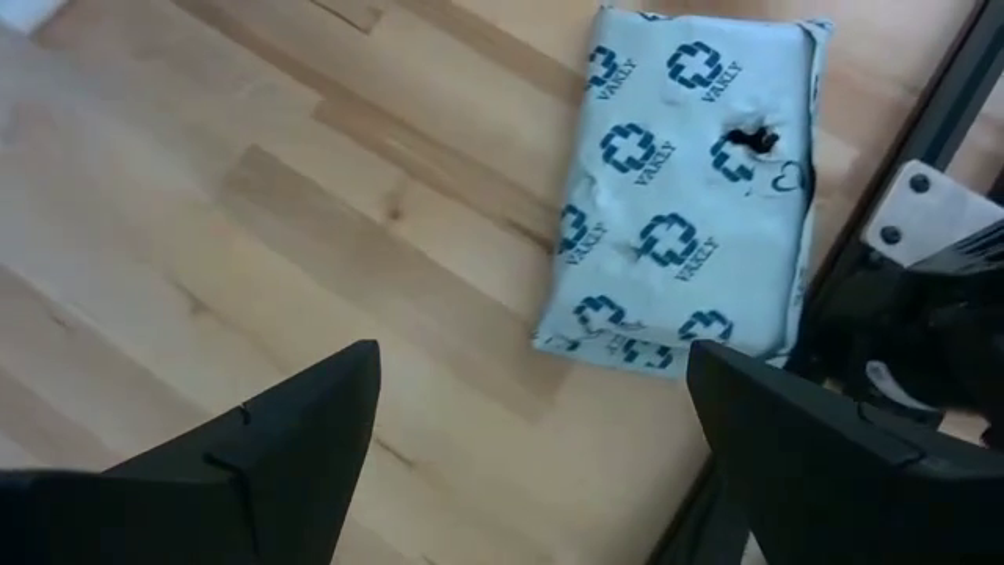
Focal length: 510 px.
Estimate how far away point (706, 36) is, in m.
0.241
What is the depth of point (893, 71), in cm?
27.9
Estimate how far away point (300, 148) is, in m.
0.286
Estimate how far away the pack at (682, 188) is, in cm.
22.9
